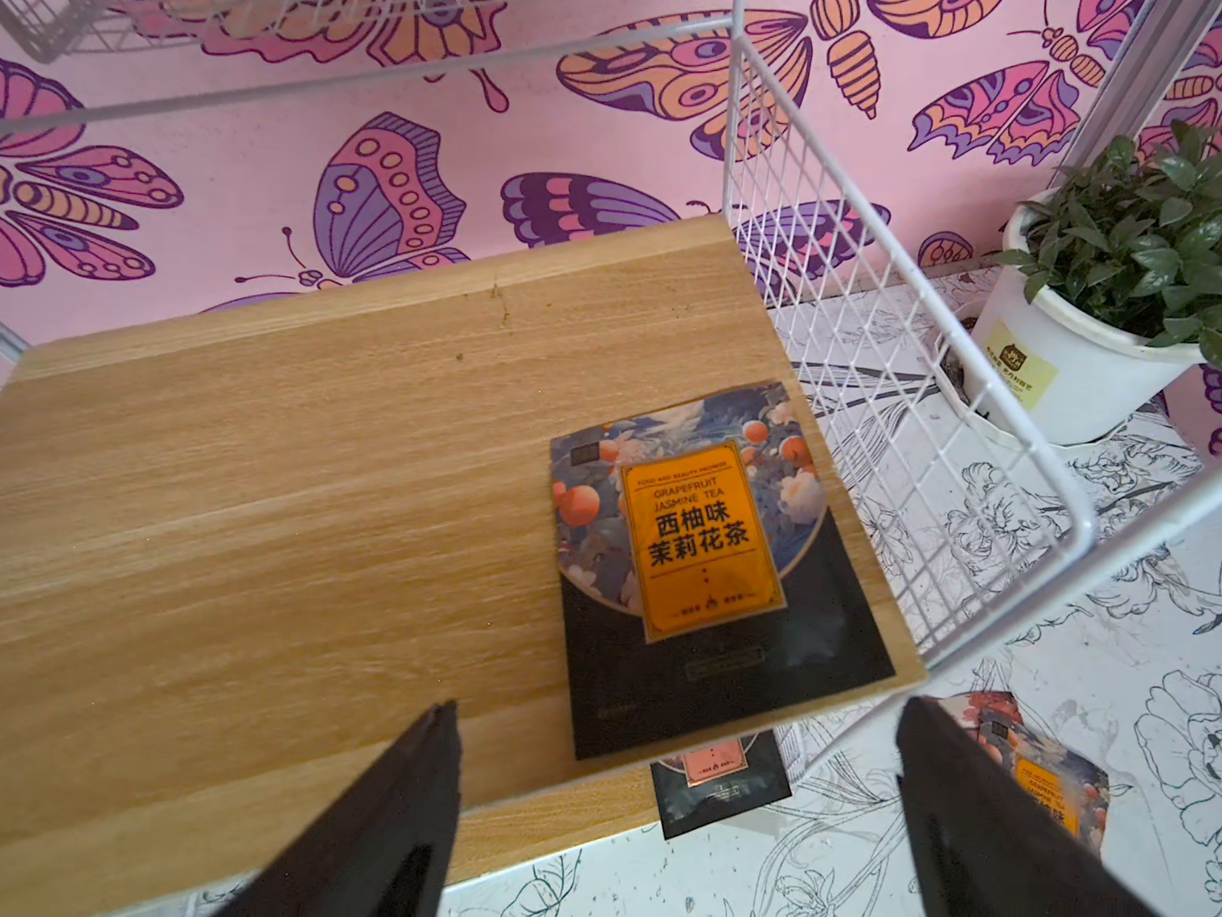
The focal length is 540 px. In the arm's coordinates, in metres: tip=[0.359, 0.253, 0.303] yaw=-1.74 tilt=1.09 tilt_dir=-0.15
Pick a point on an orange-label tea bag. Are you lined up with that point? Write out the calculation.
Orange-label tea bag: pixel (695, 529)
Where the gripper would land if lowered vertically: (688, 764)
Gap right in the image ~ 0.002 m
Gap up in the image ~ 0.054 m
Image right, in the arm's axes = (cos(yaw), sin(yaw)) = (cos(-1.74), sin(-1.74)) = (-0.168, -0.986)
Image up, in the arm's axes = (-sin(yaw), cos(yaw)) = (0.986, -0.168)
Move = gap right * image right + gap up * image up = 0.002 * (-0.168, -0.986) + 0.054 * (0.986, -0.168) = (0.053, -0.011) m
Goal = tip + move = (0.359, 0.253) + (0.053, -0.011) = (0.412, 0.242) m
Distance to move = sqrt(0.053**2 + (-0.011)**2) = 0.054 m
Lined up (within 0.02 m)? 0.054 >= 0.02, so no
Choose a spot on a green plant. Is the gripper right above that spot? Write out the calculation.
Green plant: pixel (1172, 244)
Where the gripper would land if lowered vertically: (688, 764)
Gap right in the image ~ 0.297 m
Gap up in the image ~ 0.270 m
Image right, in the arm's axes = (cos(yaw), sin(yaw)) = (cos(-1.74), sin(-1.74)) = (-0.168, -0.986)
Image up, in the arm's axes = (-sin(yaw), cos(yaw)) = (0.986, -0.168)
Move = gap right * image right + gap up * image up = 0.297 * (-0.168, -0.986) + 0.270 * (0.986, -0.168) = (0.216, -0.338) m
Goal = tip + move = (0.359, 0.253) + (0.216, -0.338) = (0.575, -0.085) m
Distance to move = sqrt(0.216**2 + (-0.338)**2) = 0.401 m
Lined up (within 0.02 m)? 0.401 >= 0.02, so no
